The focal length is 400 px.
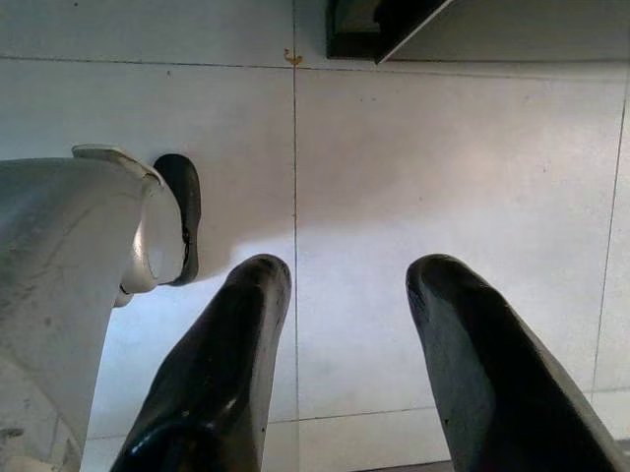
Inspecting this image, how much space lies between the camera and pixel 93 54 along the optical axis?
547mm

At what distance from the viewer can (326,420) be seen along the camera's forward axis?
67.7 centimetres

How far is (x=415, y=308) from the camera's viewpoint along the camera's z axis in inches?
3.94

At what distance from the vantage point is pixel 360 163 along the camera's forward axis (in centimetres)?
61.6

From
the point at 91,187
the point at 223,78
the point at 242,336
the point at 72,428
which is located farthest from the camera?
the point at 223,78

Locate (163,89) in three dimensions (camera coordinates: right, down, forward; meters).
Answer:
(-0.215, -0.205, 0.568)

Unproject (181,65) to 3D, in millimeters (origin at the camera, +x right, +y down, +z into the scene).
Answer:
(-188, -238, 564)

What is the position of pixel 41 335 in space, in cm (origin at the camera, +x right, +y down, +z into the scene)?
(-8.3, 3.2, 12.1)

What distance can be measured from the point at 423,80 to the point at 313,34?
0.591 ft

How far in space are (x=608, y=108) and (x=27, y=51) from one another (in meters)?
0.892

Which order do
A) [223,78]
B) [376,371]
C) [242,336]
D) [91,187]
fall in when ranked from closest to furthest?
[242,336] → [91,187] → [223,78] → [376,371]

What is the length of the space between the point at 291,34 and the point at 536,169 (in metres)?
0.453

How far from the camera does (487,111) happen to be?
2.060ft

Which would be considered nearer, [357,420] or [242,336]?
[242,336]

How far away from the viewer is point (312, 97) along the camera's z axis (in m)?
0.590

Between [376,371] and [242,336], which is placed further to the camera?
[376,371]

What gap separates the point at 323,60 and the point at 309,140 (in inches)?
4.62

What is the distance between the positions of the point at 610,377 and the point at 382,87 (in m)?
0.695

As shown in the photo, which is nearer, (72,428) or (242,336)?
(242,336)

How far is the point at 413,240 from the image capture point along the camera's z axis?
0.648 m

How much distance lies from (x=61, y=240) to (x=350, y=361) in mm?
587

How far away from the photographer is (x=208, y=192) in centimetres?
60.5

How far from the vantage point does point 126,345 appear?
0.619 meters
